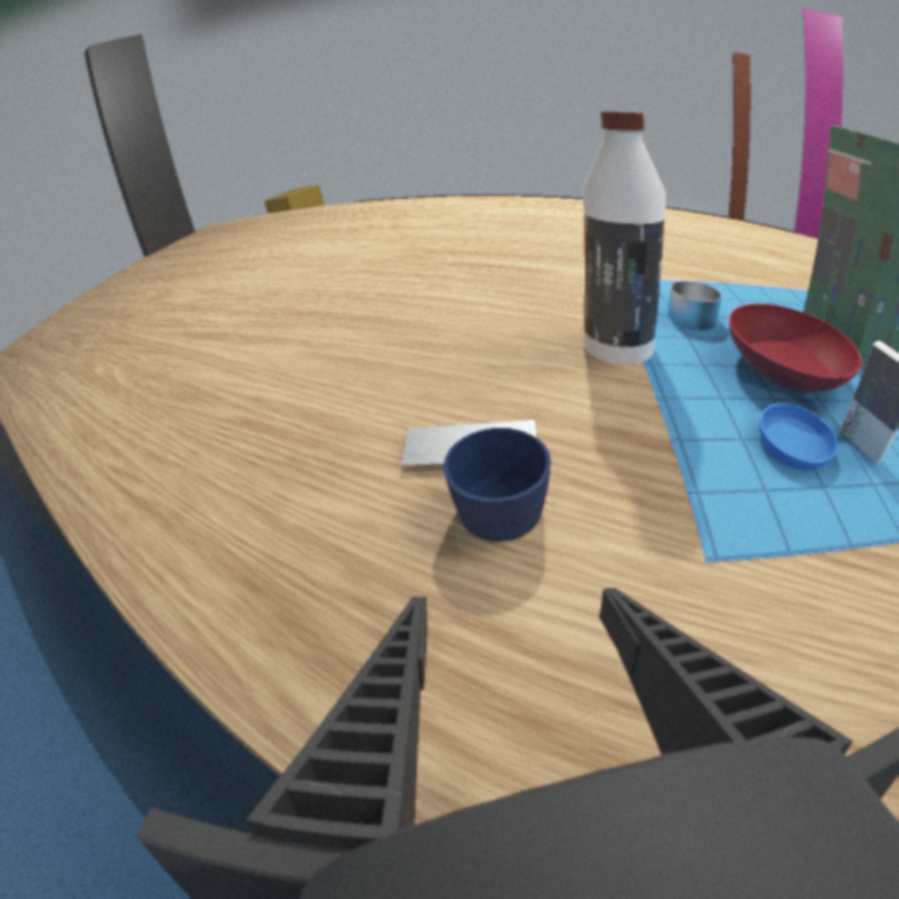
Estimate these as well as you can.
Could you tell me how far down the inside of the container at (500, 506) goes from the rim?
0.031 meters.

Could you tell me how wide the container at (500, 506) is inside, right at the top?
0.049 meters.

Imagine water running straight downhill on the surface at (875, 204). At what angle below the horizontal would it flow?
90°.

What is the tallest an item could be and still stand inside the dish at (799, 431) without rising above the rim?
0.008 meters.

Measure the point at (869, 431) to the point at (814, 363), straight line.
0.100 meters.

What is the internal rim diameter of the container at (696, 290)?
0.048 meters.

